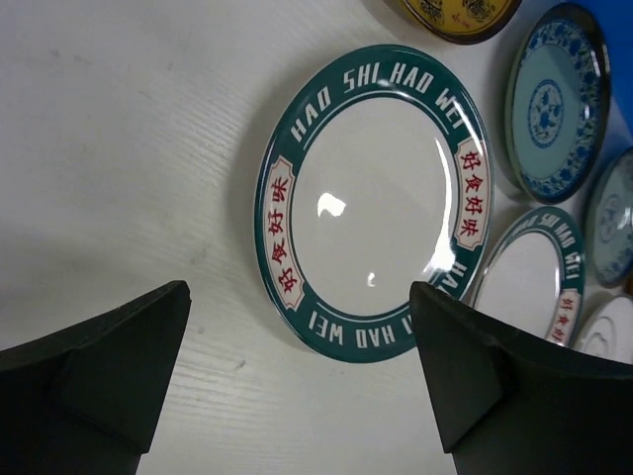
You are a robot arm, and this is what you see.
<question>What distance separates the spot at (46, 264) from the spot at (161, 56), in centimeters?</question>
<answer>It comes to 9.6 centimeters.</answer>
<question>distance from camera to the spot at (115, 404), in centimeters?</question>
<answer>I'd estimate 9.0 centimeters.</answer>
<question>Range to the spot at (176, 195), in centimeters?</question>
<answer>17.3 centimeters from the camera.</answer>
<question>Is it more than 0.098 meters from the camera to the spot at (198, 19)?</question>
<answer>yes</answer>
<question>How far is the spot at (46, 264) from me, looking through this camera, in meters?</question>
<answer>About 0.151 meters from the camera.</answer>
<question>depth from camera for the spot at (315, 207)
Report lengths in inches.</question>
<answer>Estimated at 8.4 inches.</answer>
